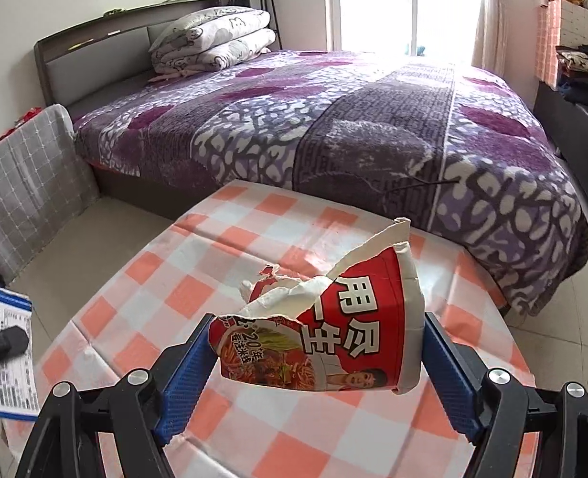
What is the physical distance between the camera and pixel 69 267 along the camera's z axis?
33.16 inches

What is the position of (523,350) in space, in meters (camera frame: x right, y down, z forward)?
(0.505, 0.252, 0.474)

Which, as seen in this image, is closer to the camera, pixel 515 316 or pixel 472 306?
pixel 472 306

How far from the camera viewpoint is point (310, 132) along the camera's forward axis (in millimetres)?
529

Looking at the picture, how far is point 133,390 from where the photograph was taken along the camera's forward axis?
0.217 feet

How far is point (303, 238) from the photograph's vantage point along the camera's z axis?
426 mm

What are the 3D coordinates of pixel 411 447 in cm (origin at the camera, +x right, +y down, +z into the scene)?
(10.5, 19.5, 20.8)

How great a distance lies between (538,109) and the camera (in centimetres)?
141.2

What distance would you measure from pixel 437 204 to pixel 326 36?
2.374m

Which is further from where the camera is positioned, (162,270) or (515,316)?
(515,316)

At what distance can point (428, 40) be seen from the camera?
5.844 ft

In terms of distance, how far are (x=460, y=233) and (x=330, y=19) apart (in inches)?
96.05

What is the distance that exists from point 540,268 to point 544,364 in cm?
31.1

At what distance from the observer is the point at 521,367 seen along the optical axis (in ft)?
0.844

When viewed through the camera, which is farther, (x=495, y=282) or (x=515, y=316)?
(x=515, y=316)

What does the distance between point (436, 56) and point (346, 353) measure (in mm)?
2560

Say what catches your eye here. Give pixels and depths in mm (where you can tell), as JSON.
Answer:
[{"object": "purple patterned blanket", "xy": [368, 121], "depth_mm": 533}, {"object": "torn red instant-noodle cup", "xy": [326, 336], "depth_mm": 101}, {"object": "grey checked cushion", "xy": [20, 183]}]

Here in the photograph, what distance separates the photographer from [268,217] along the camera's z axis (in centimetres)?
47.7
